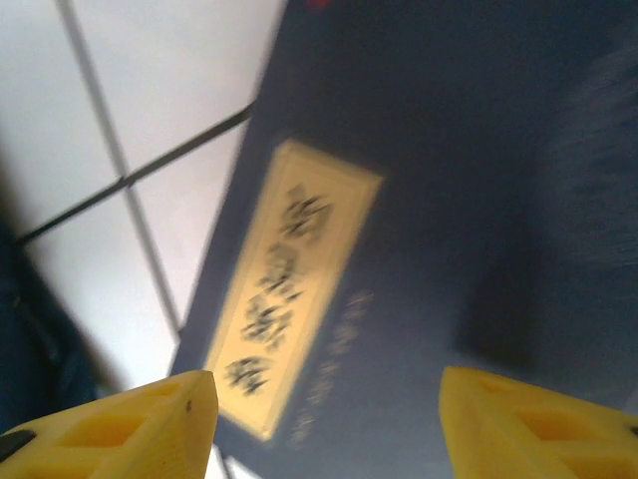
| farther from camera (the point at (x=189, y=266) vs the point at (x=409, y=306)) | the point at (x=189, y=266) |
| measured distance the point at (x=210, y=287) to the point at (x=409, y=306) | 62 millimetres |
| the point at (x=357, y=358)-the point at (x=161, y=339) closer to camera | the point at (x=357, y=358) |
